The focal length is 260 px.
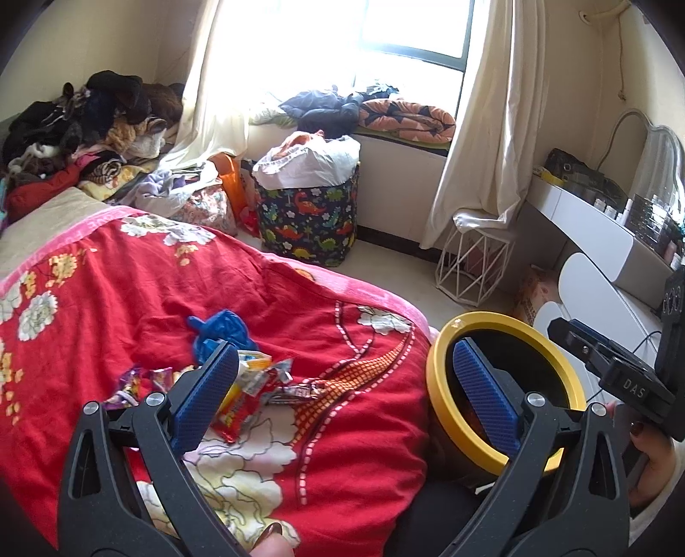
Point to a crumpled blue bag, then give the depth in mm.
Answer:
(223, 332), 261 mm

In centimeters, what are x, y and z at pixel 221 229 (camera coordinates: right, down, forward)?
(-66.4, -24.0, 132.8)

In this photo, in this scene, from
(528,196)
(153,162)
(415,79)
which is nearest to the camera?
(528,196)

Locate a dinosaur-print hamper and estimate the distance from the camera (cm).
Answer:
[311, 214], 115.2 cm

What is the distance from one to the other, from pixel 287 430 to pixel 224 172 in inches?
59.51

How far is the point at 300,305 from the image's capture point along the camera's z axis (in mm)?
342

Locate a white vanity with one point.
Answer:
[600, 223]

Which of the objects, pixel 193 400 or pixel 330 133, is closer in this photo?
pixel 193 400

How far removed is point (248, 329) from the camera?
302 millimetres

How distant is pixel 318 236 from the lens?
1224mm

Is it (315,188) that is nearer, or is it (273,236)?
(315,188)

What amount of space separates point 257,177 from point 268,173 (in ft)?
0.365

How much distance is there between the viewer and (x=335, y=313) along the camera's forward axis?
341mm

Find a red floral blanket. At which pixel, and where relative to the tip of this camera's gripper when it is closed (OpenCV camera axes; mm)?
(129, 279), offset (-324, -25, 173)

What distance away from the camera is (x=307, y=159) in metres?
1.028

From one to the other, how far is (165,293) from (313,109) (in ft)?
4.560

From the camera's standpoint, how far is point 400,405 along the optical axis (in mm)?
248

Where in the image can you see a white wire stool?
(471,266)

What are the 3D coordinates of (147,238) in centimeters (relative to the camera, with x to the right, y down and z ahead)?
(-38.2, -6.7, 40.9)

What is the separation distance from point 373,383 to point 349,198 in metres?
1.049

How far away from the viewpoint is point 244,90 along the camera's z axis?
4.361 feet

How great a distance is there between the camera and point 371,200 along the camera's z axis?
1.481m
